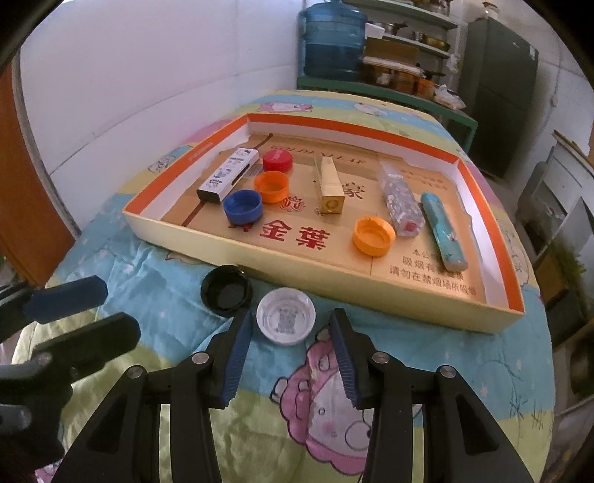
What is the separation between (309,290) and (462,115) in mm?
1053

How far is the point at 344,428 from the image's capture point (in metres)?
0.087

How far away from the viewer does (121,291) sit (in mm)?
132

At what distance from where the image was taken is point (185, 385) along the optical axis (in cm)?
6.1

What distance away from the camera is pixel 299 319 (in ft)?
0.384

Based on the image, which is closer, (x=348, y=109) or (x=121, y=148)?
(x=121, y=148)

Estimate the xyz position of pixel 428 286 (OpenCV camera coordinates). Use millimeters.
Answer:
(95, 22, 138)

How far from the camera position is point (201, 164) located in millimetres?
219

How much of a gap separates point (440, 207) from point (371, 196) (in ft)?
0.216

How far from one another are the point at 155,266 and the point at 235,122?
0.695 ft

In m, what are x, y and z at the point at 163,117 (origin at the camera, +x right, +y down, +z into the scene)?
(-0.192, -0.202, 0.256)

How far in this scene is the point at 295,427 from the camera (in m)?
0.089

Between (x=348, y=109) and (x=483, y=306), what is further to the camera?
(x=348, y=109)

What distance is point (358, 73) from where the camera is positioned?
0.719 m

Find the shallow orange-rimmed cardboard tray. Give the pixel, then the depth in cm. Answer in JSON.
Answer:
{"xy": [334, 275], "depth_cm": 11.4}

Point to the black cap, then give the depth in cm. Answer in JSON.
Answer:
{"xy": [227, 290], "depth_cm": 13.5}

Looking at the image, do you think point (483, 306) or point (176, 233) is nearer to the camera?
point (483, 306)

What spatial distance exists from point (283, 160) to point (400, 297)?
162 mm

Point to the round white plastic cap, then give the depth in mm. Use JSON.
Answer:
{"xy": [286, 316], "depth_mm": 119}

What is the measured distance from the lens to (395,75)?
2.246ft
